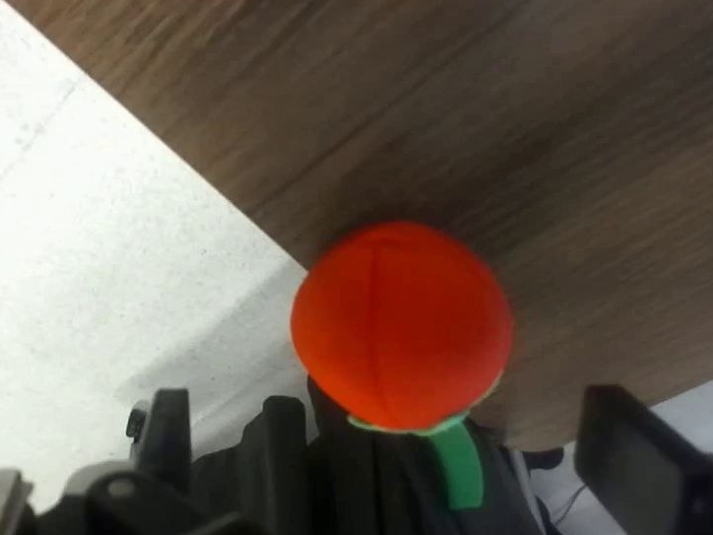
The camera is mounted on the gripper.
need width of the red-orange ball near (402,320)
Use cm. Around 5.1 centimeters, I'd say.
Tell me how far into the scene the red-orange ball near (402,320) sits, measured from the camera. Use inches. The red-orange ball near (402,320) sits about 6.7 inches away.
